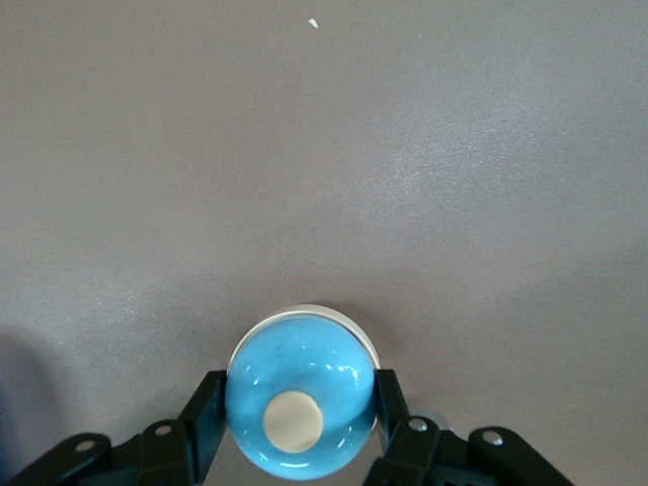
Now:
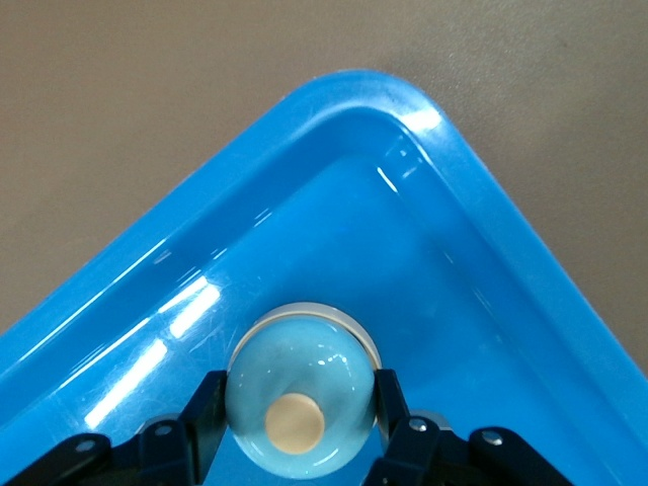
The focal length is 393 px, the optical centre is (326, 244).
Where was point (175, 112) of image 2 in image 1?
out of view
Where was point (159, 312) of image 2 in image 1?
out of view
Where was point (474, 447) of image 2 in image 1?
on the gripper
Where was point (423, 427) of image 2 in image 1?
on the gripper
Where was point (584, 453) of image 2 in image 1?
out of view
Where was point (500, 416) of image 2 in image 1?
out of view
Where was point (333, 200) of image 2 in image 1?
out of view
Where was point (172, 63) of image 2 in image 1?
out of view
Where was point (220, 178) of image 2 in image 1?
out of view
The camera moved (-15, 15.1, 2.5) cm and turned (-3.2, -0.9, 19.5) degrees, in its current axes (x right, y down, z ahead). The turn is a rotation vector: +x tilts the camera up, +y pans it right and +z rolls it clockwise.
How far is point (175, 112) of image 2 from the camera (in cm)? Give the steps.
Match in image 1: out of view, so can't triangulate
Depth by eye ≈ 16.7 cm
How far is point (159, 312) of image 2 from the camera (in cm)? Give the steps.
Match in image 1: out of view, so can't triangulate
Depth by eye ≈ 16.9 cm
